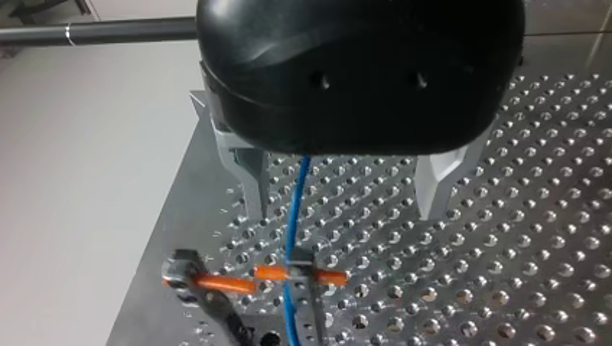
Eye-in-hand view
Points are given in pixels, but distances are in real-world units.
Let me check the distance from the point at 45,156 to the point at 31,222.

27.6 cm.

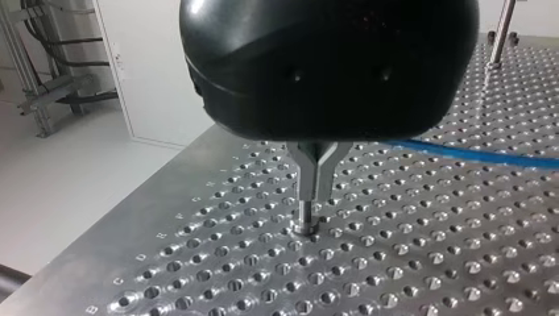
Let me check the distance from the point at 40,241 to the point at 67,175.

35.8 cm.

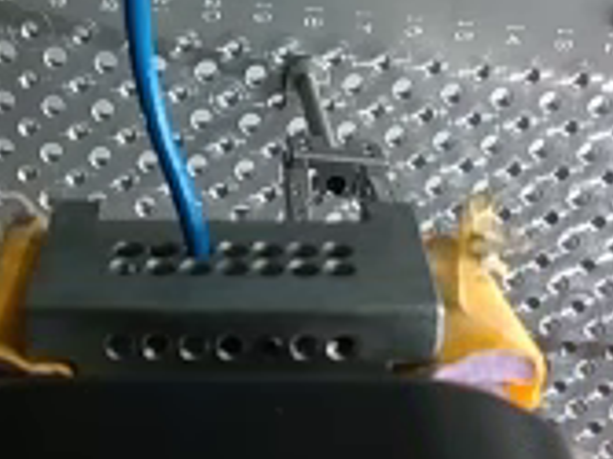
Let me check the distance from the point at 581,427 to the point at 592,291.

7.0 cm.

